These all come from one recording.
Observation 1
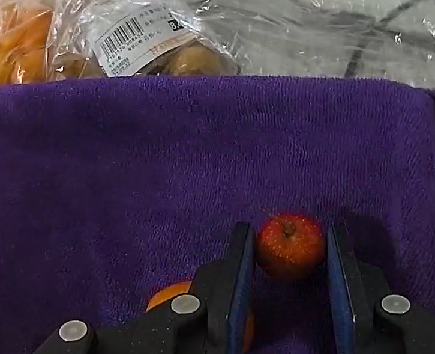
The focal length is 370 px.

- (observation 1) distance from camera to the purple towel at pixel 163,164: 16.4 cm
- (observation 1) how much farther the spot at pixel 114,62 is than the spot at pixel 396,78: 2.4 cm
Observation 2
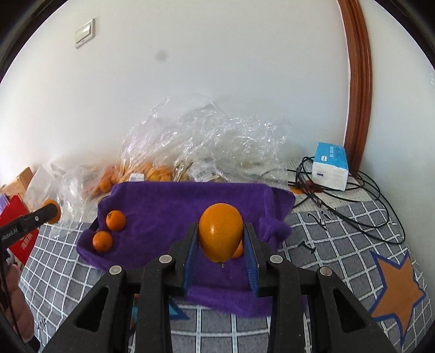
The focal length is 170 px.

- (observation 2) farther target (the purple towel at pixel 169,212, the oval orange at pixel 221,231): the purple towel
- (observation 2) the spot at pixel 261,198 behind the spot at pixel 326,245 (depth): 7.8 cm
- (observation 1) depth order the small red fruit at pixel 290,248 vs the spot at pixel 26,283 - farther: the spot at pixel 26,283
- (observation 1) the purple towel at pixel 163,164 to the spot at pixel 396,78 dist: 11.4 cm
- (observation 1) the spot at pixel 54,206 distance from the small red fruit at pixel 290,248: 12.3 cm
